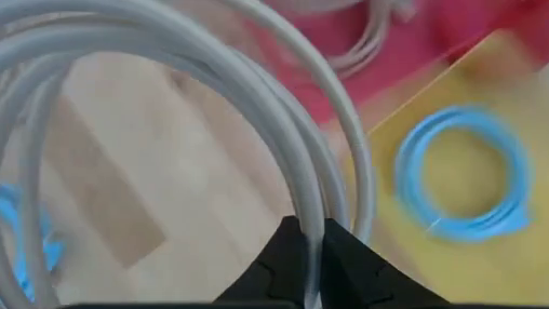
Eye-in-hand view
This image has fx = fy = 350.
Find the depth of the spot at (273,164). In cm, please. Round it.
34 cm

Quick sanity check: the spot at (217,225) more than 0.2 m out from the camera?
yes

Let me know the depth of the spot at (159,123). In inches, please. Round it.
13 in

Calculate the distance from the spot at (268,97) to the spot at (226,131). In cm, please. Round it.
25 cm

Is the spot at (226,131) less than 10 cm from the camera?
no

